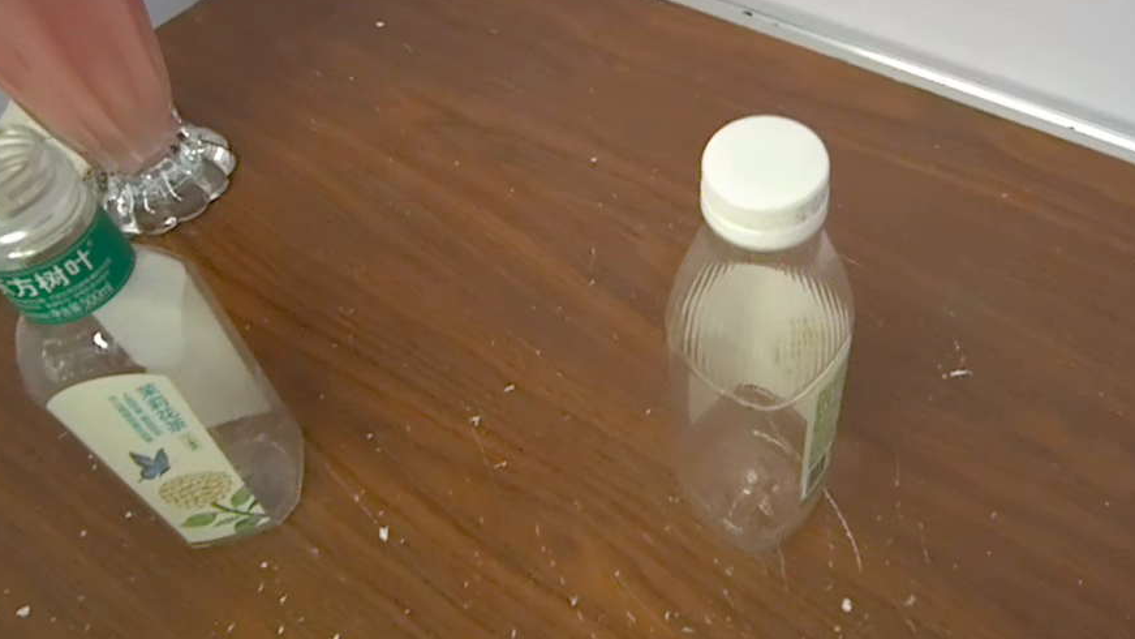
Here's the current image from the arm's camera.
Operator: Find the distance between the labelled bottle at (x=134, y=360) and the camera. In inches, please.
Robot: 13.0 inches.
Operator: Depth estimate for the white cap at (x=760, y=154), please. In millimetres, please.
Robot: 283 millimetres.
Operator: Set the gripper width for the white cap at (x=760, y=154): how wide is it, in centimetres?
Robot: 4.0 centimetres.
